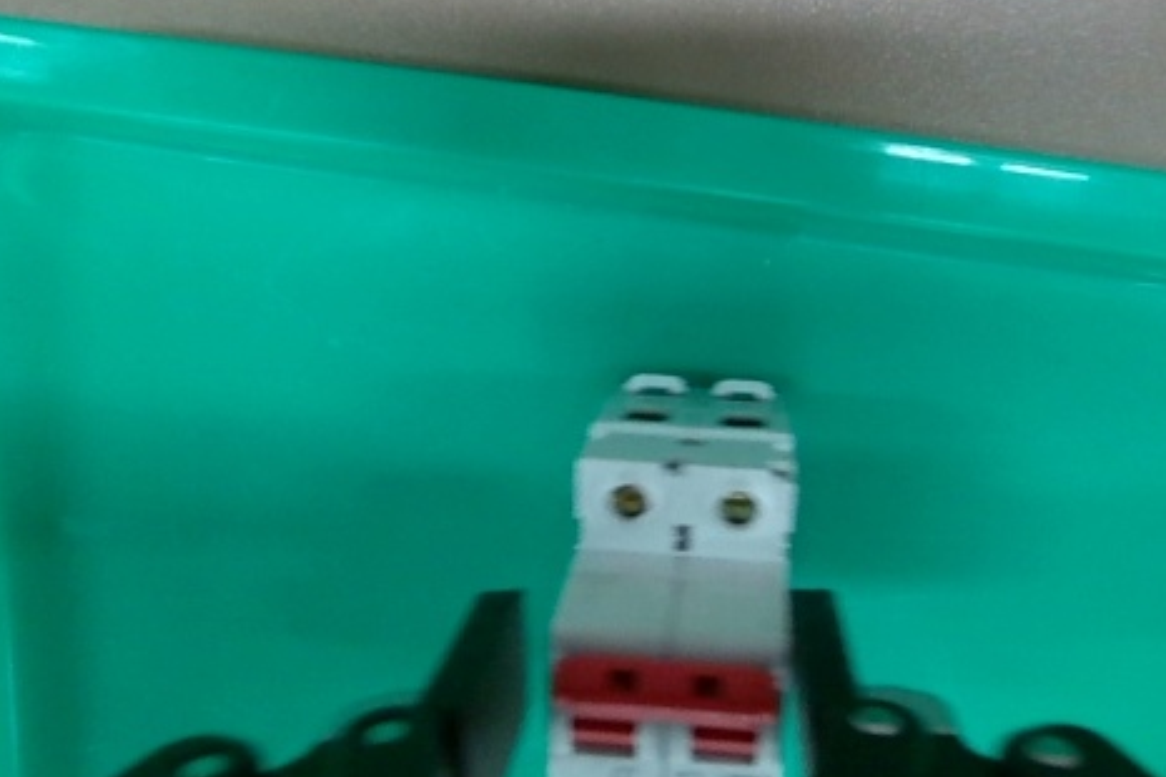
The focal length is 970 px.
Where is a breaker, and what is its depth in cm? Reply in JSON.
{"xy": [668, 685], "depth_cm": 13.6}
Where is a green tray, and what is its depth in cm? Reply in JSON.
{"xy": [272, 327], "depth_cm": 19.8}
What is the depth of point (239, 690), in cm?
22.1
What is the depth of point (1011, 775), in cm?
10.5
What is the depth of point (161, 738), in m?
0.225
